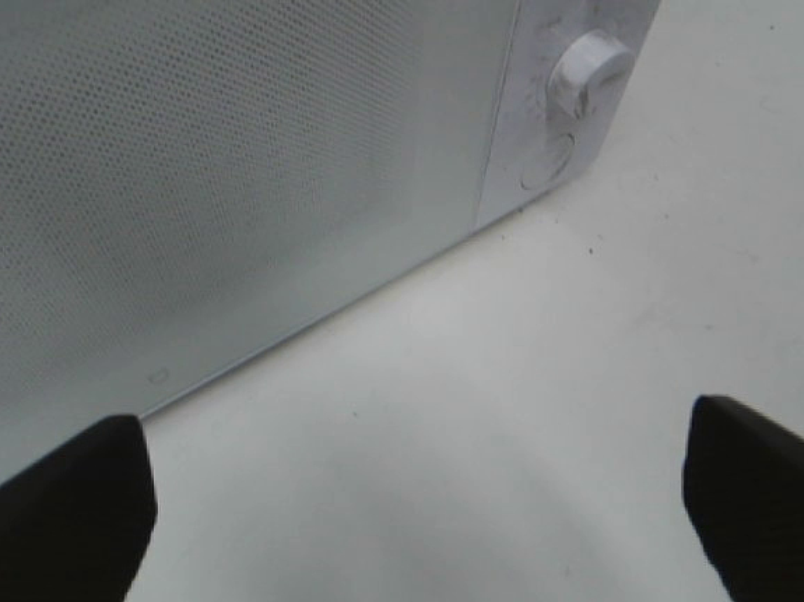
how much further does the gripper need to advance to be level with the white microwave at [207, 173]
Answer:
13.9cm.
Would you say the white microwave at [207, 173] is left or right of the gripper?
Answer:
Left.
